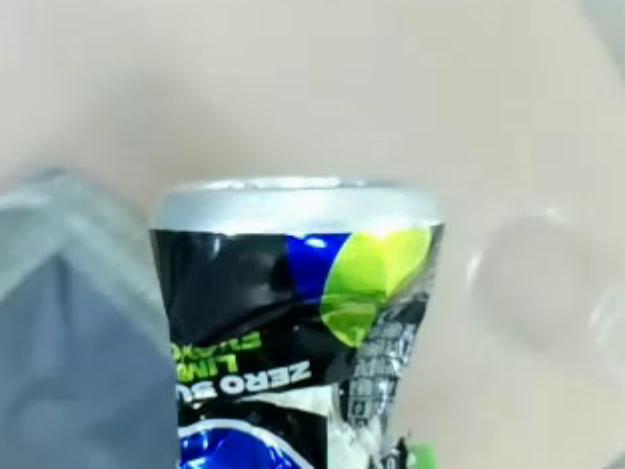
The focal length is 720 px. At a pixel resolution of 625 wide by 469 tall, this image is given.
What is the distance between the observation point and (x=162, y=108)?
0.348 m

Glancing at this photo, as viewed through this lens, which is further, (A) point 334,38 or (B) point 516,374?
(B) point 516,374

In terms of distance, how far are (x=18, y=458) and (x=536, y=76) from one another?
352 millimetres

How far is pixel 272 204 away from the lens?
0.098m

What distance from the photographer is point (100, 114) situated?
34.1cm

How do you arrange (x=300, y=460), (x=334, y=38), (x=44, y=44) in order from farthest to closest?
(x=334, y=38) > (x=44, y=44) > (x=300, y=460)

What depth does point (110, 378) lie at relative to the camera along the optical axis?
1.167 ft

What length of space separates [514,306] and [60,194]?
271 millimetres

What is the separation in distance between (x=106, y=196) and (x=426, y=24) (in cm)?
18.7

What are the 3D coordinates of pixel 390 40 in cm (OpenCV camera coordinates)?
(4.1, -10.1, 37.3)

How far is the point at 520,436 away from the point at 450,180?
0.172m

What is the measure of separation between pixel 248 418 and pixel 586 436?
1.373 feet

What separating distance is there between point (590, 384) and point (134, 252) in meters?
0.304

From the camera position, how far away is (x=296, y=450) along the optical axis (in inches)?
3.97

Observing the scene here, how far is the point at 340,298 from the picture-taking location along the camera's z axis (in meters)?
0.098

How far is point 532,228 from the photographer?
41.4 centimetres

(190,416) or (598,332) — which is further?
(598,332)

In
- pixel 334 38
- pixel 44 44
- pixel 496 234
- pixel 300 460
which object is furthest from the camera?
pixel 496 234

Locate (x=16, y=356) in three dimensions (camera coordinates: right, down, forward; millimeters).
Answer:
(-147, 59, 340)

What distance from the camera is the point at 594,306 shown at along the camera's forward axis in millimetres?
437

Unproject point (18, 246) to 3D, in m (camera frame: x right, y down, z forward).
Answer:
(-0.138, 0.004, 0.327)

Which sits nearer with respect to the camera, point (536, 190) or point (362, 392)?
point (362, 392)

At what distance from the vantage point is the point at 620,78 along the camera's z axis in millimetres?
414
